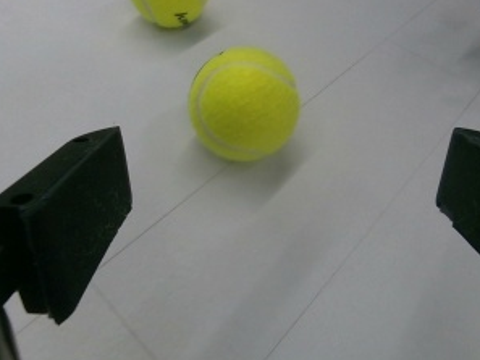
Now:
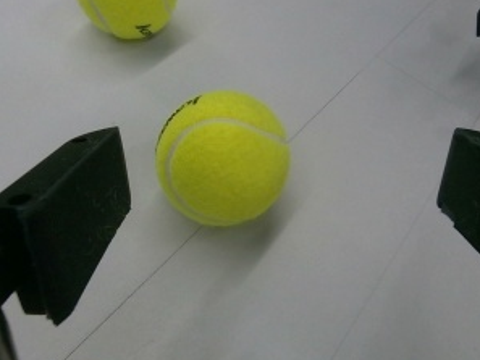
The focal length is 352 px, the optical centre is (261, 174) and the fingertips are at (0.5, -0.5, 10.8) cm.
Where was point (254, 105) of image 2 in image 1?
[269, 55]
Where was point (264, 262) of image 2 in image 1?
[277, 197]
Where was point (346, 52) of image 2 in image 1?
[358, 36]
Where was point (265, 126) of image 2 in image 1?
[277, 70]
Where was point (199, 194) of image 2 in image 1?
[222, 122]
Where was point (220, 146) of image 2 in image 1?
[239, 81]
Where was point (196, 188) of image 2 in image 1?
[220, 116]
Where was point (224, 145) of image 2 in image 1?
[243, 81]
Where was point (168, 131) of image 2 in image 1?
[199, 76]
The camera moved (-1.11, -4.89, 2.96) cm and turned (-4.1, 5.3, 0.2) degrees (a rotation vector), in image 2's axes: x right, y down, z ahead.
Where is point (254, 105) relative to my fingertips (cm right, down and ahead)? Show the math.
In image 1: (269, 55)
Lens distortion: small
With the camera's turn undone = (269, 55) rotated by (4.1, -5.3, -0.2) degrees = (236, 26)
Parallax in y = 26 − 105 = -79 px
Pixels from centre = 26 − 174 = -148 px
Depth = (focal length × move down − pixels from centre × move ahead) / parallax = (352 × (-4.89) − (-148) × 2.96) / (-79) = (-1721.28 − (-438.08)) / (-79) = -1283.2 / (-79) = 16.2 cm
Right of the camera = (x − centre x) × depth / focal length = (254 − 261) × 16.2 / 352 = -0.3 cm
Down from the camera = (y − centre y) × depth / focal length = (105 − 174) × 16.2 / 352 = -3.2 cm
From the fingertips = (right, down, depth) − fingertips = (-0.3, -3.2, 16.2) − (0.5, -0.5, 10.8) = (-0.8, -2.7, 5.4) cm
Between the fingers? no
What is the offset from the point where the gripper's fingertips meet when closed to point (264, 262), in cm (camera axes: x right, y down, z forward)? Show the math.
In image 1: (277, 197)
Lens distortion: small
With the camera's turn undone = (277, 197) rotated by (4.1, -5.3, -0.2) degrees = (244, 172)
Parallax in y = 172 − 262 = -90 px
Pixels from centre = 172 − 174 = -2 px
Depth = (focal length × move down − pixels from centre × move ahead) / parallax = (352 × (-4.89) − (-2) × 2.96) / (-90) = (-1721.28 − (-5.92)) / (-90) = -1715.36 / (-90) = 19.1 cm
Right of the camera = (x − centre x) × depth / focal length = (264 − 261) × 19.1 / 352 = 0.2 cm
Down from the camera = (y − centre y) × depth / focal length = (262 − 174) × 19.1 / 352 = 4.8 cm
From the fingertips = (right, down, depth) − fingertips = (0.2, 4.8, 19.1) − (0.5, -0.5, 10.8) = (-0.3, 5.3, 8.3) cm
Between the fingers? no
